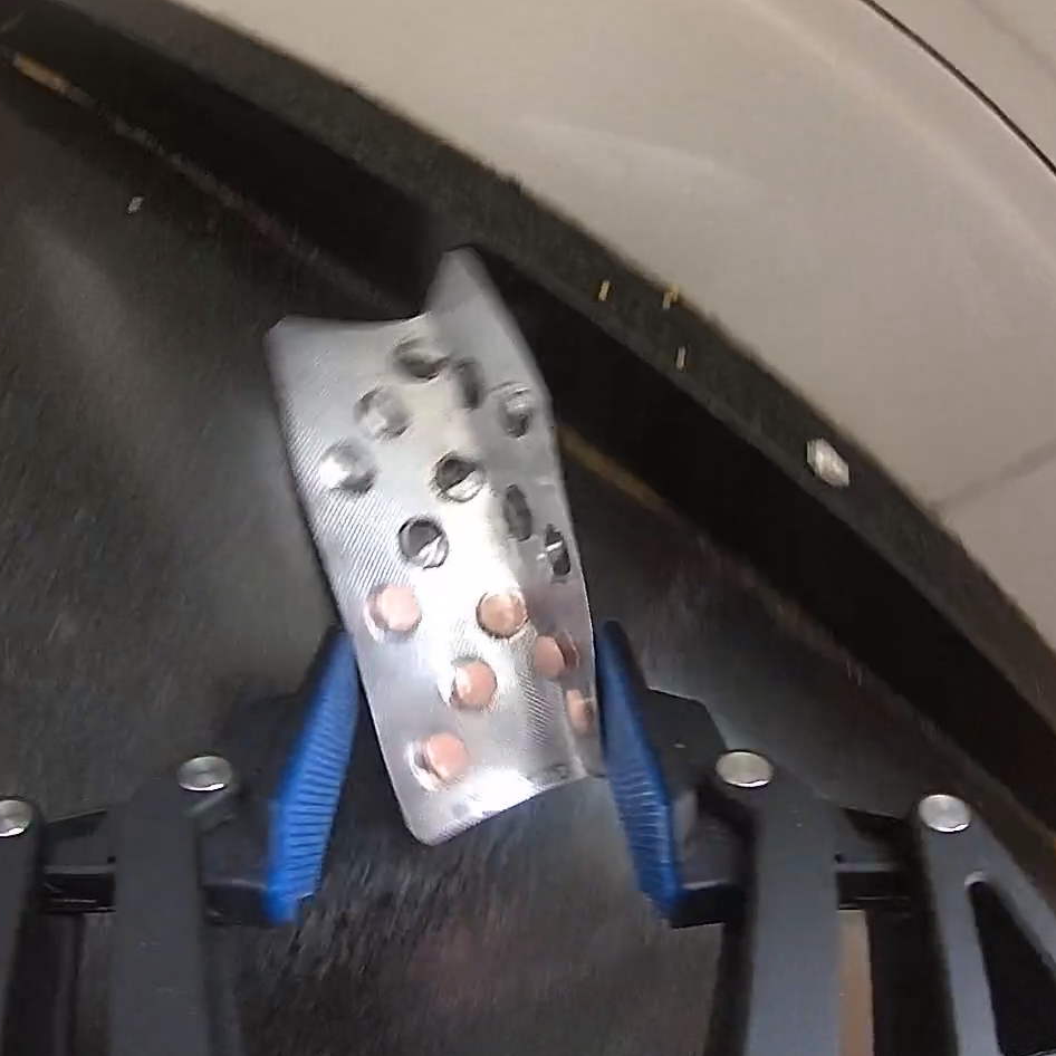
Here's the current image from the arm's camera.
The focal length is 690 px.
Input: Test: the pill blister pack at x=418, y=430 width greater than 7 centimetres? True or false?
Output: false
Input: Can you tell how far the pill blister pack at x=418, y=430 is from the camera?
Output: ~13.6 centimetres
